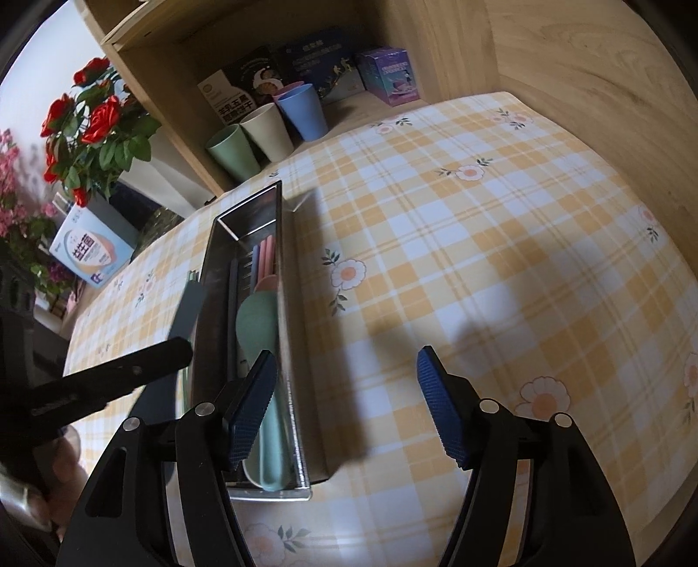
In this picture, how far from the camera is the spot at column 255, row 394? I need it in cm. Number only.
9.1
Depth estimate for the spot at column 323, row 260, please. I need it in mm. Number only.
241
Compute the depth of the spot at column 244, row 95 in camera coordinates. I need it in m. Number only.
0.439
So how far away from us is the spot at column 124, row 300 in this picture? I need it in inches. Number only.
15.1
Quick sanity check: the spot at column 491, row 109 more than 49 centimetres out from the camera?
No
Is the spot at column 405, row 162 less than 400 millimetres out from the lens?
Yes
